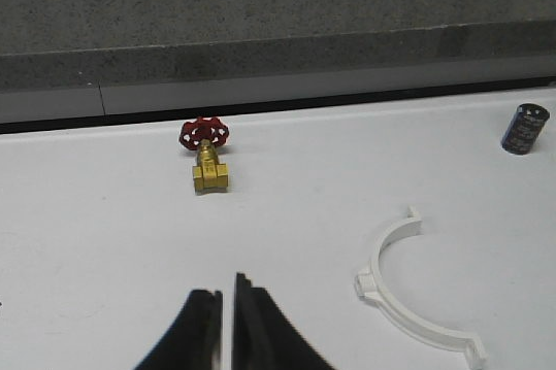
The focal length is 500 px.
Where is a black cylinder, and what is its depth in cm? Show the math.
Position in the image: (531, 116)
Edges: (512, 153), (536, 105)
Size in pixels = √((536 − 512)² + (153 − 105)²) = 54 px
Real size ≈ 5.2 cm
Depth = focal length × real size / size in pixels = 500 × 5.2 / 54 = 48.1 cm
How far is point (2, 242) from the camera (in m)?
0.459
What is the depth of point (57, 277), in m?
0.432
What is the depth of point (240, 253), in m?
0.451
